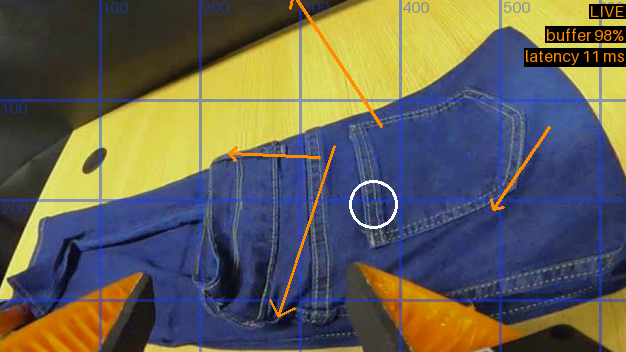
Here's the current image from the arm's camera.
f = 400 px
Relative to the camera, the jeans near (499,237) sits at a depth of 8.7 inches.
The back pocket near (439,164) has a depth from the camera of 11.0 inches.
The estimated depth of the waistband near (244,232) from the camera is 11.4 inches.
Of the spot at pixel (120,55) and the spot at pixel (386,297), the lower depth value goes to the spot at pixel (386,297).
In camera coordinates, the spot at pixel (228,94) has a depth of 18.8 inches.
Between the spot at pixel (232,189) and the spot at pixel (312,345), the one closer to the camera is the spot at pixel (312,345).
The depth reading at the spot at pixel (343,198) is 11.2 inches.
